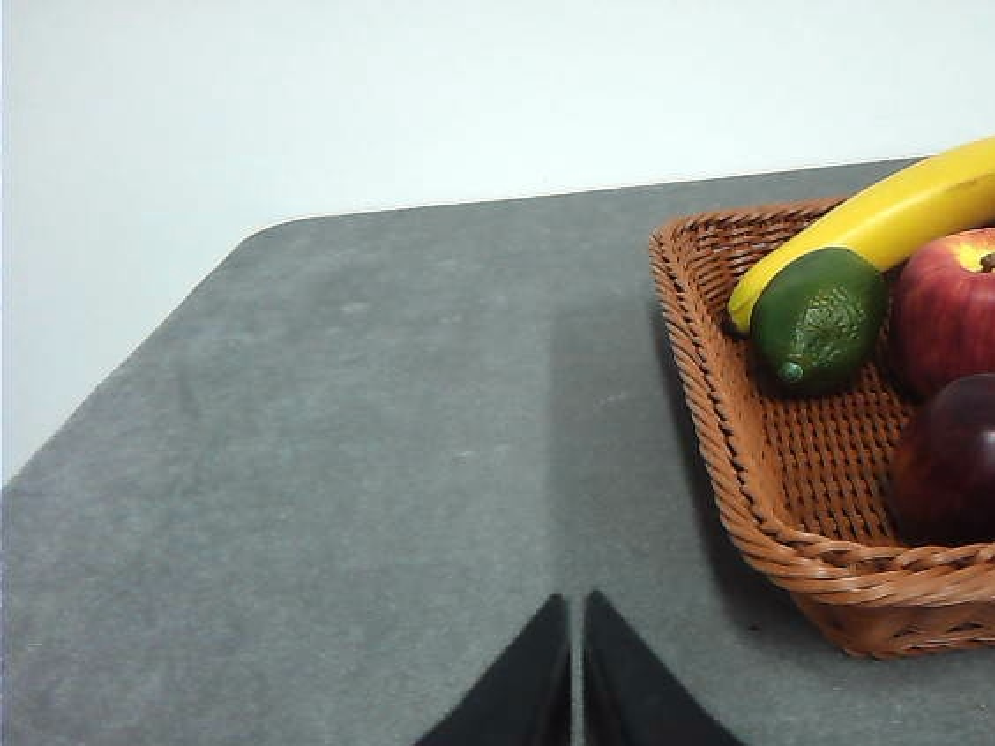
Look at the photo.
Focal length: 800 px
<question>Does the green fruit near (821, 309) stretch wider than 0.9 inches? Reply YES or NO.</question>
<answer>YES</answer>
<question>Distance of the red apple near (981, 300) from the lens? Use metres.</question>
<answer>0.308</answer>
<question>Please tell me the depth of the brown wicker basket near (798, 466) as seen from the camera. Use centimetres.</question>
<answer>32.8</answer>
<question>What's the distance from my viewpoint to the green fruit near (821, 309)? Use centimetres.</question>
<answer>34.0</answer>
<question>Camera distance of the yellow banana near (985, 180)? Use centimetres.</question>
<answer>37.7</answer>
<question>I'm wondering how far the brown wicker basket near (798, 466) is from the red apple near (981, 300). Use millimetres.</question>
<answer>93</answer>
